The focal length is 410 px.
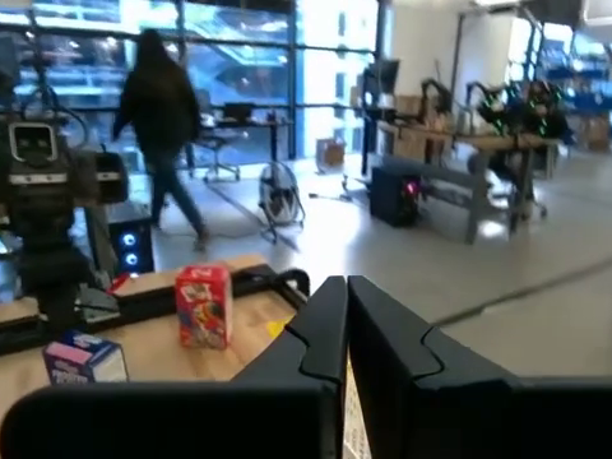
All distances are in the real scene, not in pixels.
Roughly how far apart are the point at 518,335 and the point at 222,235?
234.8 centimetres

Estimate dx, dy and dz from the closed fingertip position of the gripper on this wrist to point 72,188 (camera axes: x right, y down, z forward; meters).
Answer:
(-0.287, -0.066, 0.380)

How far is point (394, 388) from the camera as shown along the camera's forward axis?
0.07 meters

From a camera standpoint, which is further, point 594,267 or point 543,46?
point 543,46

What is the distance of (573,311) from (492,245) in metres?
1.00

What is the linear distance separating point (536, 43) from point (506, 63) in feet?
1.11

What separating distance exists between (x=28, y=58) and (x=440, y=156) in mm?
3770

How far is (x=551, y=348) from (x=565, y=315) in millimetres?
395

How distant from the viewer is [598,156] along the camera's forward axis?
5155mm

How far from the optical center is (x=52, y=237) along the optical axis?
22.78 inches

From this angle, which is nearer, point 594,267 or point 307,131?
point 594,267

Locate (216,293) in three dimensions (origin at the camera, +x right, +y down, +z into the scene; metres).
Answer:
(-0.131, 0.094, 0.609)

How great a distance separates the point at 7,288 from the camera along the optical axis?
7.890 feet

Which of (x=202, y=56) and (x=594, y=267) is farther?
(x=202, y=56)

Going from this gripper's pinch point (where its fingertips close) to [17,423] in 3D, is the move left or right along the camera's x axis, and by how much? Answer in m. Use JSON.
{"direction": "left", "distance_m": 0.037}

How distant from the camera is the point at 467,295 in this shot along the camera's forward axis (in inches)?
102.00

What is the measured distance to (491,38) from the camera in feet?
14.81

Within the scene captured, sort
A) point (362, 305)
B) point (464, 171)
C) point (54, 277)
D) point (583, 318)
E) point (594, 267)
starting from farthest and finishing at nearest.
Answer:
1. point (464, 171)
2. point (594, 267)
3. point (583, 318)
4. point (54, 277)
5. point (362, 305)

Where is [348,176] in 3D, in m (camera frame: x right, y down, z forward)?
(0.527, -0.649, 5.081)

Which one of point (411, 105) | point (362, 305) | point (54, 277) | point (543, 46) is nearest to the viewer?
point (362, 305)

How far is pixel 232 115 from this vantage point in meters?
4.47

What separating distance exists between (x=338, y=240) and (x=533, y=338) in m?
1.67

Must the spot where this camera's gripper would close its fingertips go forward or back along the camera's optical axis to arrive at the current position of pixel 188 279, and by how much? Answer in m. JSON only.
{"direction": "forward", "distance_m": 0.497}

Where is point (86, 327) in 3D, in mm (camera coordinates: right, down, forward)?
(-353, 157, 671)

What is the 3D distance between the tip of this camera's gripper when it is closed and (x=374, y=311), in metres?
0.03

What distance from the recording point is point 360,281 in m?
0.10

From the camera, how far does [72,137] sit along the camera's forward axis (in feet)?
1.72
